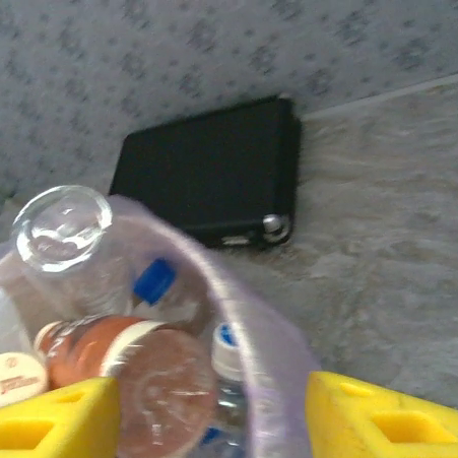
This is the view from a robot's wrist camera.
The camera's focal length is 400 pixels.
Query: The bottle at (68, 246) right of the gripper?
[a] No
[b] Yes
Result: [a] No
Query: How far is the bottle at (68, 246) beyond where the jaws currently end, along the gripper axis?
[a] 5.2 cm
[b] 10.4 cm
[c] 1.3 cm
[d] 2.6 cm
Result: [b] 10.4 cm
